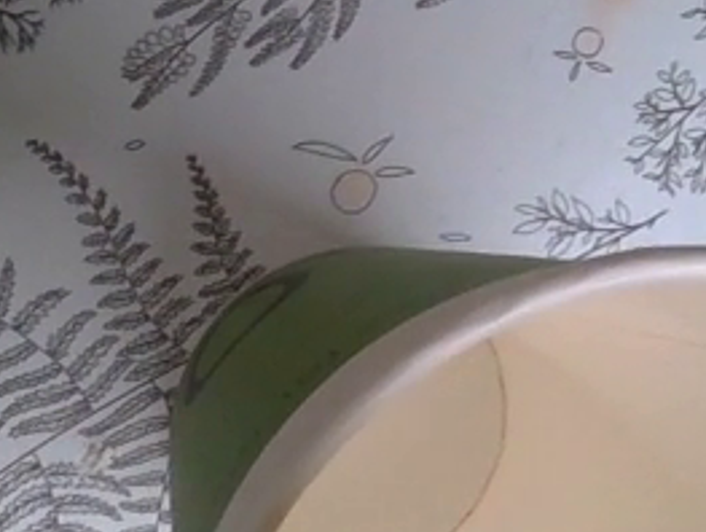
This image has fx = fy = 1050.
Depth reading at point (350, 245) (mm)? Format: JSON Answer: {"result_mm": 195}
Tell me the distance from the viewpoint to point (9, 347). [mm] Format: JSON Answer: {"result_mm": 181}
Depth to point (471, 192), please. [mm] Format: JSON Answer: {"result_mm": 201}
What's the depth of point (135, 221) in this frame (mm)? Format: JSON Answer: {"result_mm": 184}
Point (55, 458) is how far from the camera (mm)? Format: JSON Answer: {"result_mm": 186}
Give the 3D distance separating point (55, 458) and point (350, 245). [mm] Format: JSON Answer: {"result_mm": 67}
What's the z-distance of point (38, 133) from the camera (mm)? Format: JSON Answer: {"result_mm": 177}
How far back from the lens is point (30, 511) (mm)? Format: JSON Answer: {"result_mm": 186}
